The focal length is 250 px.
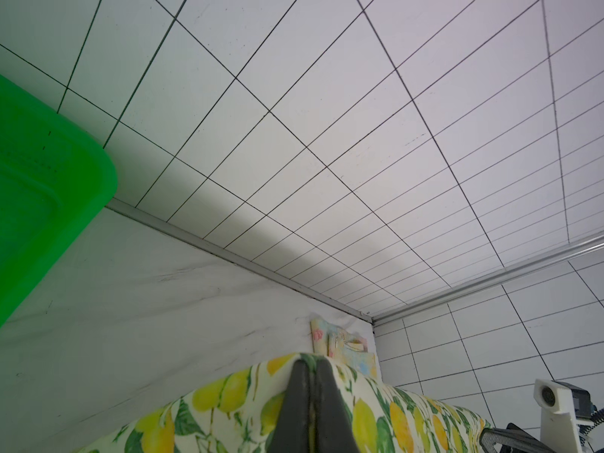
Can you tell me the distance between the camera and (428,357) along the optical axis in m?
0.784

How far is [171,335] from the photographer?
1.333 ft

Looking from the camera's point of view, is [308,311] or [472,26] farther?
[308,311]

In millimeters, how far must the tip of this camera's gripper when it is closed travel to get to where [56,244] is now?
312

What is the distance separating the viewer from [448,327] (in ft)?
2.559

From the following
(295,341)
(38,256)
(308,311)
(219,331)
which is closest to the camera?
(38,256)

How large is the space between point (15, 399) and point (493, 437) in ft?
1.800

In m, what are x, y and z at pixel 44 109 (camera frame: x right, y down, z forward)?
(-0.318, -0.135, 0.326)

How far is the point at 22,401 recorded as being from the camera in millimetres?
276

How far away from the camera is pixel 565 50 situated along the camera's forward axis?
0.319 meters

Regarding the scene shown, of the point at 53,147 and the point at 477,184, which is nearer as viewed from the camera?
the point at 53,147

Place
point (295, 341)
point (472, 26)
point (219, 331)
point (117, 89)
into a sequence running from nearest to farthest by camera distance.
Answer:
point (472, 26) → point (117, 89) → point (219, 331) → point (295, 341)

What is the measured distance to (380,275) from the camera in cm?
71.7

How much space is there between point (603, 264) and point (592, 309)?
110 mm

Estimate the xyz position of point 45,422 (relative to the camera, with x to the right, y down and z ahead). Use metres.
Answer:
(-0.275, 0.197, 0.282)

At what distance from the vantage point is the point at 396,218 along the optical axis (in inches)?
21.40

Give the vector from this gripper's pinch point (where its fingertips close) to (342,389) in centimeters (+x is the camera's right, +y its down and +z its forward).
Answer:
(1.3, 0.6, 0.2)

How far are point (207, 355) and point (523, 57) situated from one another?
0.615 meters

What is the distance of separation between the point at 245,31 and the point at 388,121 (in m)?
0.224

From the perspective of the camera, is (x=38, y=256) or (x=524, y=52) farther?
(x=524, y=52)

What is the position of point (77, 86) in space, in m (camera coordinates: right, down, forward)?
(-0.282, -0.165, 0.330)

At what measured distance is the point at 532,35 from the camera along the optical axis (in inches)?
12.04

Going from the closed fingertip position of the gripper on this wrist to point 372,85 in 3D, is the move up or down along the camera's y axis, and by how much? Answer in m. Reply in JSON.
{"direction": "up", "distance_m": 0.228}

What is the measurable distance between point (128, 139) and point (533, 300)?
38.17 inches

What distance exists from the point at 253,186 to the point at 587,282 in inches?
32.68

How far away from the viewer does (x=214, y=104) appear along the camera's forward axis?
0.360 metres

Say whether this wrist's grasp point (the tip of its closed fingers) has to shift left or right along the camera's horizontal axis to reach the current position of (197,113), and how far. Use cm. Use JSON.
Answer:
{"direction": "left", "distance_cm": 14.9}
